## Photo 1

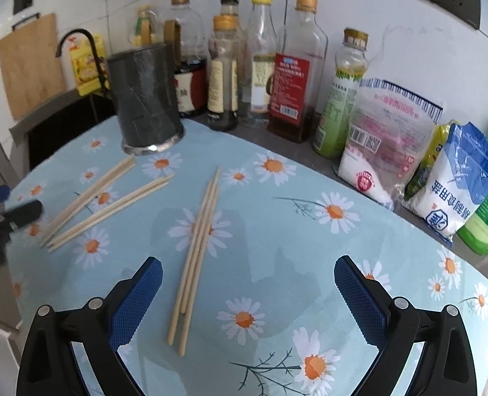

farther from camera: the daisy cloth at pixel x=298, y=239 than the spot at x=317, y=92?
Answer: No
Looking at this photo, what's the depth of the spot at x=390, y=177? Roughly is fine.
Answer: ~228 mm
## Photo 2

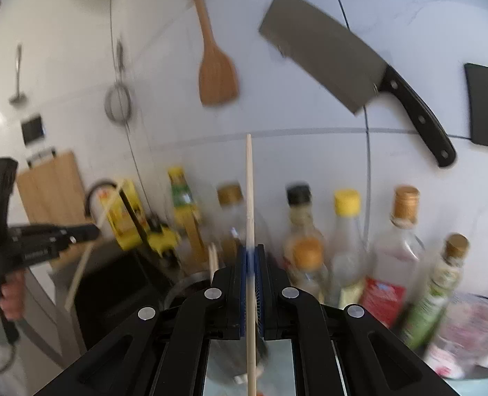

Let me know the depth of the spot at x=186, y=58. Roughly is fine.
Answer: ~353 mm
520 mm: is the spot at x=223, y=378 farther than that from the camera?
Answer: No
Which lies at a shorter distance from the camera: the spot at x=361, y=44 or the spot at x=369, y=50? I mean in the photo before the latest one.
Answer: The spot at x=361, y=44
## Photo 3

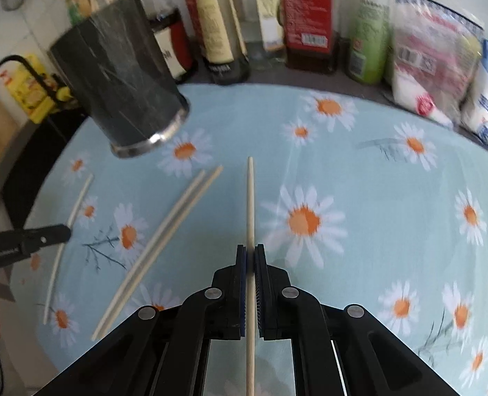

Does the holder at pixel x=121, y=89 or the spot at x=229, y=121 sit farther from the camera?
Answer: The spot at x=229, y=121
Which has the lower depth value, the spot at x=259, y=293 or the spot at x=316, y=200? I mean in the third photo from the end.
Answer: The spot at x=259, y=293
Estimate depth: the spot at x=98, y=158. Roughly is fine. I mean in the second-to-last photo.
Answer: ~644 mm
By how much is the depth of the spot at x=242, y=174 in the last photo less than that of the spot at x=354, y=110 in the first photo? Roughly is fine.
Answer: 59 mm
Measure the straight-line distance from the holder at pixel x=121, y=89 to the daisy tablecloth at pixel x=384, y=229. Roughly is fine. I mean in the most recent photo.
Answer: ~251 mm
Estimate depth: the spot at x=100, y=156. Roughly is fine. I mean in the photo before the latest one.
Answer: ~651 mm
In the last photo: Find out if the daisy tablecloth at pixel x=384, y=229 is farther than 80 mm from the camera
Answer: Yes
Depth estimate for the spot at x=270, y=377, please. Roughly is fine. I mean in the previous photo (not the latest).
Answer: ~239 mm
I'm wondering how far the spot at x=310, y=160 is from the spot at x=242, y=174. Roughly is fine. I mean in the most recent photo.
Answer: ~61 mm
